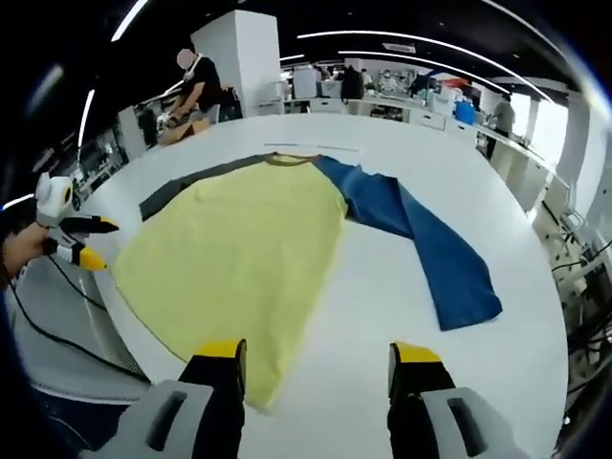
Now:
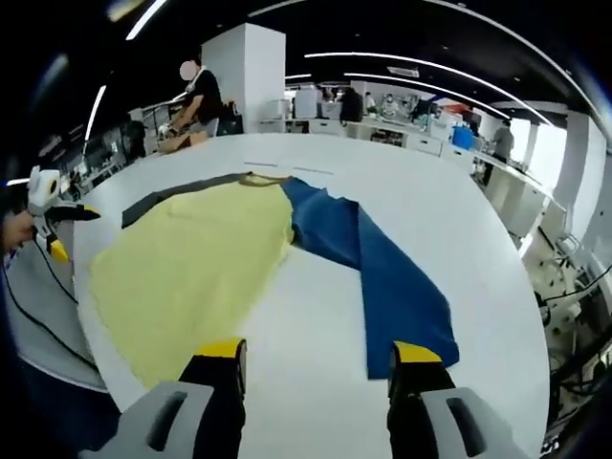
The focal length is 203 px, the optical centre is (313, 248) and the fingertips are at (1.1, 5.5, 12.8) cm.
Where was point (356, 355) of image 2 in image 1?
[429, 314]
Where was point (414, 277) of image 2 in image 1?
[457, 243]
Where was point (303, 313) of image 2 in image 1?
[377, 281]
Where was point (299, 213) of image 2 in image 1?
[344, 189]
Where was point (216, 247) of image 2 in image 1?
[268, 226]
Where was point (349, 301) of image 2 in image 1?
[412, 267]
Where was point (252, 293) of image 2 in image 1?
[324, 267]
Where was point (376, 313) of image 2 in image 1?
[435, 276]
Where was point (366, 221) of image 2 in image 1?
[406, 194]
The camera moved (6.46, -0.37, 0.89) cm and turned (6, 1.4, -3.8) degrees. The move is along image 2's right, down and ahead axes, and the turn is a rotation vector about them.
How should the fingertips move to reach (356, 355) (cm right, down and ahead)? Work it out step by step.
Same point in image 1: (429, 314)
Lens distortion: too large to triangulate
Depth by eye: about 14.6 cm
Right of the camera: about 3.4 cm
Down from the camera: about 8.7 cm
From the fingertips = (right, down, depth) - fingertips = (3.4, 8.7, 14.6) - (1.1, 5.5, 12.8) = (2.3, 3.2, 1.8) cm
Is that point where the fingertips would close? no
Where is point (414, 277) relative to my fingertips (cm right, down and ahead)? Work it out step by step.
Same point in image 1: (457, 243)
Lens distortion: too large to triangulate
Depth by eye: about 20.2 cm
Right of the camera: about 11.1 cm
Down from the camera: about 3.2 cm
From the fingertips = (right, down, depth) - fingertips = (11.1, 3.2, 20.2) - (1.1, 5.5, 12.8) = (10.0, -2.3, 7.4) cm
Is that point where the fingertips would close? no
